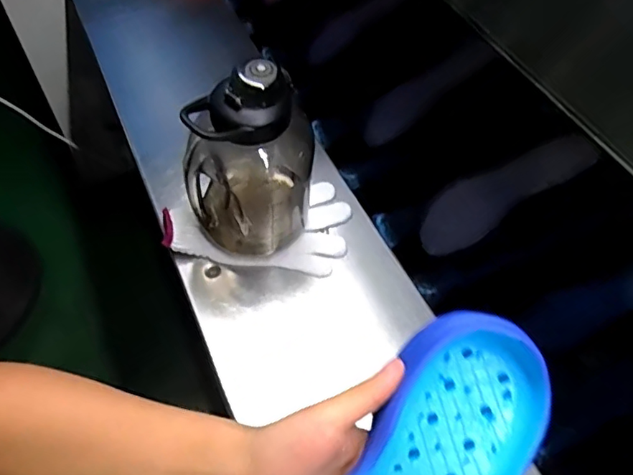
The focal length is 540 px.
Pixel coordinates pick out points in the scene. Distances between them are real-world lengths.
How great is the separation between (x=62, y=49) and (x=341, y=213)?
777mm

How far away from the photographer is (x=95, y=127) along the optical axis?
1.233 m

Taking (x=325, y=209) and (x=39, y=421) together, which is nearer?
(x=39, y=421)

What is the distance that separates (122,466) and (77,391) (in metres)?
0.051

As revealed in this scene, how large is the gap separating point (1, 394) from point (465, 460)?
26.7 cm

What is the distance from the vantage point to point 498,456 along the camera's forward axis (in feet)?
1.017

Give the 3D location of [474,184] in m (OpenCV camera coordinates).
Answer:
(0.198, -0.069, 0.708)

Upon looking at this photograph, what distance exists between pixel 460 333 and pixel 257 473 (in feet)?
0.430

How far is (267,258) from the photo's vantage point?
617 millimetres

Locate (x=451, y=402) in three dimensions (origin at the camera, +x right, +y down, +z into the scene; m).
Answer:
(0.074, 0.091, 0.316)

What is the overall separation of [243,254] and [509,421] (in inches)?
14.28

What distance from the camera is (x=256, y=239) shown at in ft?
1.986

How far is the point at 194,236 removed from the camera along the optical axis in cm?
61.9

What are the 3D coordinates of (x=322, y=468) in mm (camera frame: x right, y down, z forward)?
(2, 124, 302)

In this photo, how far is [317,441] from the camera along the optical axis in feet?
0.947

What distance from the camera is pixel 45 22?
3.264 ft

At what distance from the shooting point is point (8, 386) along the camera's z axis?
31.6 cm

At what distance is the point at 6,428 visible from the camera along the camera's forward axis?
12.00 inches

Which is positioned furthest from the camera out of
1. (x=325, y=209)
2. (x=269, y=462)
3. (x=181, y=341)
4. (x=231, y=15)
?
(x=181, y=341)

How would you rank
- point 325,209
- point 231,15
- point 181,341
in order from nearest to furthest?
1. point 325,209
2. point 231,15
3. point 181,341

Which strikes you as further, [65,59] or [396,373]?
[65,59]

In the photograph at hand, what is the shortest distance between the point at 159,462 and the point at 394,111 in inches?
25.10

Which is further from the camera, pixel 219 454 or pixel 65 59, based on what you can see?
pixel 65 59
